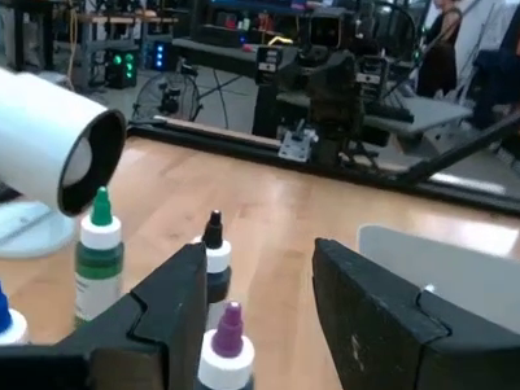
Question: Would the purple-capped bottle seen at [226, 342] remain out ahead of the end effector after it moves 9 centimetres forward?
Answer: No.

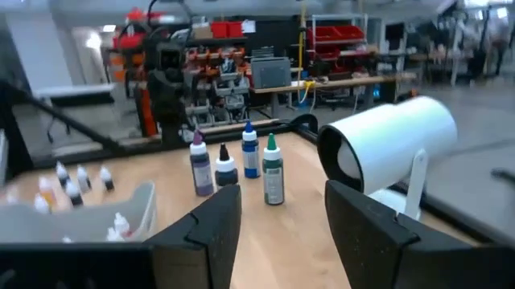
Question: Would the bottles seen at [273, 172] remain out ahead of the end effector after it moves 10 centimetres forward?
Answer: Yes.

